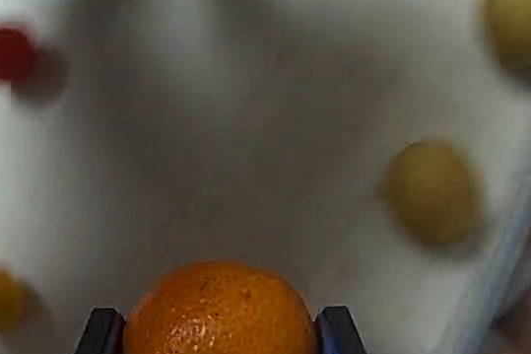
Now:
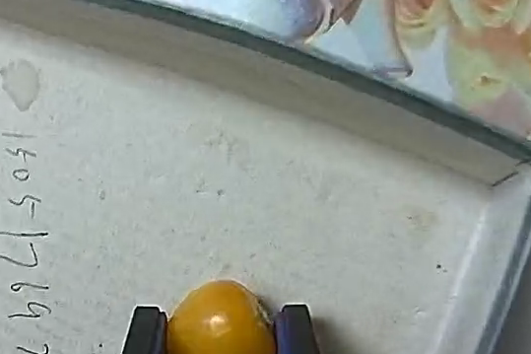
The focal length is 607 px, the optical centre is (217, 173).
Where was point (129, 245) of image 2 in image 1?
out of view
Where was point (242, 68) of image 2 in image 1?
out of view
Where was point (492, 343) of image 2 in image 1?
out of view
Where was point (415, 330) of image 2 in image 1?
out of view
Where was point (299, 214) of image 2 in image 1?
out of view
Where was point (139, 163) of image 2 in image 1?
out of view
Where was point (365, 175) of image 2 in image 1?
out of view
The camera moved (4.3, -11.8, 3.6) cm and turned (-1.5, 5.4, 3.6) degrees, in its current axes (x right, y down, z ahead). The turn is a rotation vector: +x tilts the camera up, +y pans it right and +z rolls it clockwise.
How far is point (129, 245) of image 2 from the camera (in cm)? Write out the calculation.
In image 1: out of view, so can't triangulate
Estimated depth: about 13.8 cm
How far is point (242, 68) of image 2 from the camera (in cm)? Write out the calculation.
In image 1: out of view, so can't triangulate
Estimated depth: about 12.0 cm
